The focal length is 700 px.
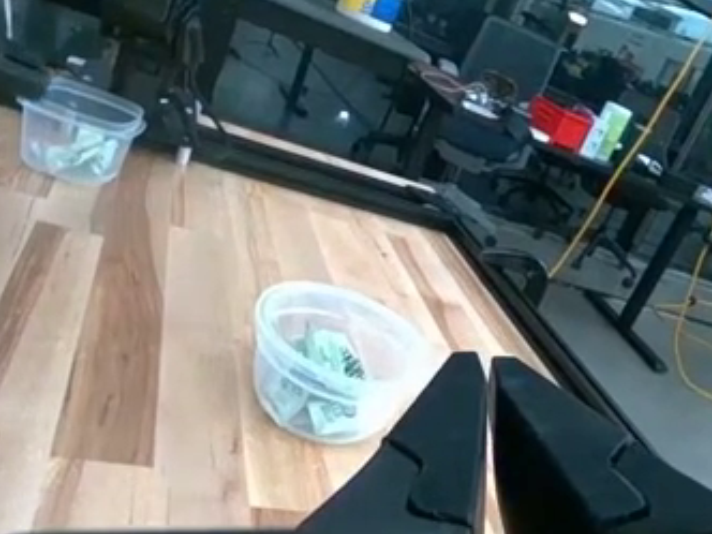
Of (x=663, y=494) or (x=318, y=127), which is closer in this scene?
(x=663, y=494)

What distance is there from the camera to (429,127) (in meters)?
2.737

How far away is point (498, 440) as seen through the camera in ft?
0.293

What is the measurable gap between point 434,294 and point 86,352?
0.340m

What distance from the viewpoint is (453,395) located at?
0.087 meters

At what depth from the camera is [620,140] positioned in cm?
272.7

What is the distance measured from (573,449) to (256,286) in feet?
1.571

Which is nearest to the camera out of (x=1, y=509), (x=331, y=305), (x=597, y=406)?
(x=1, y=509)

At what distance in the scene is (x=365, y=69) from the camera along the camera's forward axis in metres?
1.275

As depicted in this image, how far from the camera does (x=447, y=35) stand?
11.529 feet

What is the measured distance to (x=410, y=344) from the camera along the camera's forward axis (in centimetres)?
43.1

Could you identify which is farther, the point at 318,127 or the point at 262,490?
the point at 318,127

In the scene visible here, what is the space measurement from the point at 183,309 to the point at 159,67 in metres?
0.319

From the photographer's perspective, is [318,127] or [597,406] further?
[318,127]

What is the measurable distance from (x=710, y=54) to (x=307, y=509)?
417.0 cm

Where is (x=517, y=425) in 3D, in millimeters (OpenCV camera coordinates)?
(19, 19, 81)

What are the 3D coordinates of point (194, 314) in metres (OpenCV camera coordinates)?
(-0.106, 0.031, 0.474)

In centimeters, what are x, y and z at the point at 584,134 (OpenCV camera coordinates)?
(91.3, -53.0, 268.3)

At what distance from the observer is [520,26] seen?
10.481ft

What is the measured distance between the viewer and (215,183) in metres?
0.705

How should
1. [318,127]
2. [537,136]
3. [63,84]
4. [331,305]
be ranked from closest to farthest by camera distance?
[331,305]
[63,84]
[537,136]
[318,127]

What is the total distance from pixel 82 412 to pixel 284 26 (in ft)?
3.304

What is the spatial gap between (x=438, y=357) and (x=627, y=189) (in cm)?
285.1
